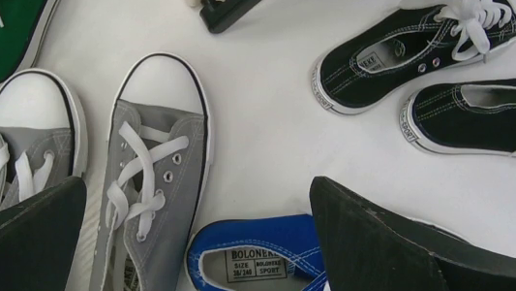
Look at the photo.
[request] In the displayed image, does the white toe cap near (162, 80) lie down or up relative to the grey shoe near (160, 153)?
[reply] up
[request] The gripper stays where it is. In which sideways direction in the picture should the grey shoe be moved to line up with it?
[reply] right
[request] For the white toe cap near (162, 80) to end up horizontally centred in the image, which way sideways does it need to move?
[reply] right
